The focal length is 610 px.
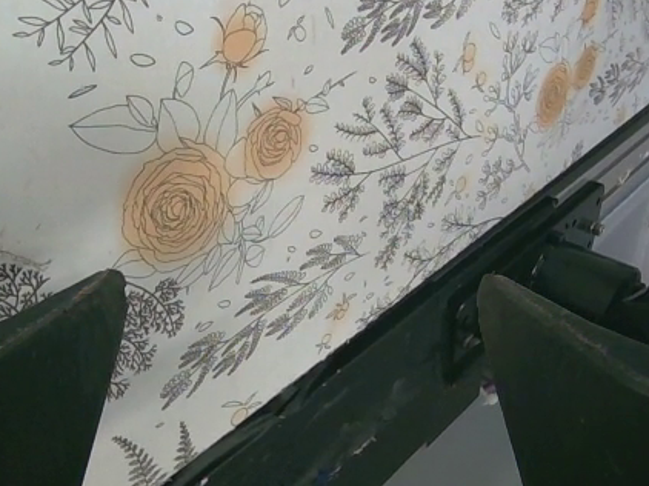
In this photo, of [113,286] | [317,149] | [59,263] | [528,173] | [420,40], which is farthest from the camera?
[528,173]

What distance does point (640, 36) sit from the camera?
0.430 m

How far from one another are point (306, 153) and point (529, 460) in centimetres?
13.4

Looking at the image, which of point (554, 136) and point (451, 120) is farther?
point (554, 136)

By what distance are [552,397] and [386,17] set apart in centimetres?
16.3

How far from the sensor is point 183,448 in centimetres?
23.2

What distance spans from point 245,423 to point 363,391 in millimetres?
80

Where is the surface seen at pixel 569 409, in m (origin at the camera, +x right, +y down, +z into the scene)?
(0.041, 0.028, 0.102)

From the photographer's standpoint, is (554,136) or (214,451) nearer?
(214,451)

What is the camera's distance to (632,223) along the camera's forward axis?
23.29 inches

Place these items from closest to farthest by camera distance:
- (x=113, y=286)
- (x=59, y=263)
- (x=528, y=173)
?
(x=113, y=286) < (x=59, y=263) < (x=528, y=173)

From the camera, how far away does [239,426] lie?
26.4cm

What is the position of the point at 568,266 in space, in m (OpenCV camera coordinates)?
(0.159, 0.015, 0.400)

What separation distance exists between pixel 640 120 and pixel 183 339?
1.495 ft

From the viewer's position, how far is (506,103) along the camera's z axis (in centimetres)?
31.9

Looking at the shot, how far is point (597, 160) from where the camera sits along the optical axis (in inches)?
18.01

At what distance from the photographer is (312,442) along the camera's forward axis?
0.304 m

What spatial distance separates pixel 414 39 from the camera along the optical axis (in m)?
0.242

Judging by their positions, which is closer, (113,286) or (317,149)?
(113,286)

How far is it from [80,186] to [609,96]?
0.388 m

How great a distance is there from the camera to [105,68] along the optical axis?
153mm

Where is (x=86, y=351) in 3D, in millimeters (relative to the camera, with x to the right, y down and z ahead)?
(-50, 22, 125)

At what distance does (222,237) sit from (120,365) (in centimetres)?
5.3
